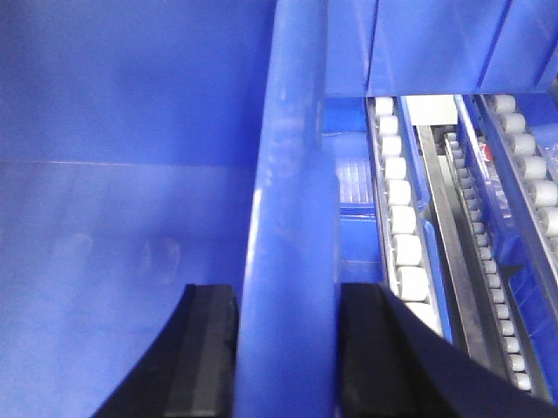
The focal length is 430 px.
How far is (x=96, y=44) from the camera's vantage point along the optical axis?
23.8cm

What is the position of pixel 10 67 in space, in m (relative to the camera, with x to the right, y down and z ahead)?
(-0.153, -0.074, 0.249)

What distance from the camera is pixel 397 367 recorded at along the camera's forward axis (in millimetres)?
81

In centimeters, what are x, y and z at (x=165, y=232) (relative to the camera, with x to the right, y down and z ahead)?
(-7.7, 2.6, 29.5)

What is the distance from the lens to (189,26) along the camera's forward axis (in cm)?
22.1

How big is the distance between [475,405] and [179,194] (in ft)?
0.880

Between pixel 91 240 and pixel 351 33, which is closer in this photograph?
pixel 91 240

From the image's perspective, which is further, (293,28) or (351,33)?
(351,33)

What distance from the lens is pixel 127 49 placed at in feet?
0.778

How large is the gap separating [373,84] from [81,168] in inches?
13.69

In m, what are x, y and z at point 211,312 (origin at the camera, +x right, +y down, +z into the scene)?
(-0.015, 0.027, 0.098)

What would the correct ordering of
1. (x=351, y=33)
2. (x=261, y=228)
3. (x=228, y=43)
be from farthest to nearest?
1. (x=351, y=33)
2. (x=228, y=43)
3. (x=261, y=228)

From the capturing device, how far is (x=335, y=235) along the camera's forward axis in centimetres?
10.5

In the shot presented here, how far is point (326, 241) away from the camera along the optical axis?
0.103 m

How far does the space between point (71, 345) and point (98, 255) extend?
0.058 m

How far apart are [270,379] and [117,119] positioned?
0.239 metres

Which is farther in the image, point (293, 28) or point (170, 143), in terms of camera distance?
point (170, 143)

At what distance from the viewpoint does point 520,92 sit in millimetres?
523

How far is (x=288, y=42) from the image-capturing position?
13.9cm

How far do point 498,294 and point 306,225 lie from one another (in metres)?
0.919

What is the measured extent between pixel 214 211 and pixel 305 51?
0.183 m

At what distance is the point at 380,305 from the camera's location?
100 millimetres

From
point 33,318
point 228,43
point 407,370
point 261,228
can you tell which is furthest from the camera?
point 33,318
